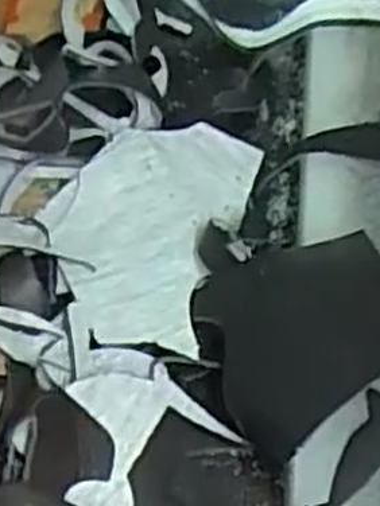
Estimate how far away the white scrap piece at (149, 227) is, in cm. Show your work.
Edge pixels: (173, 129), (102, 343)
True span ≈ 12.3 cm
Apparent span = √((173 - 102)² + (343 - 129)²) = 225 px
Focal length ≈ 930 px
Distance = focal length × true span / apparent span = 930 × 12.3 / 225 = 50.8 cm
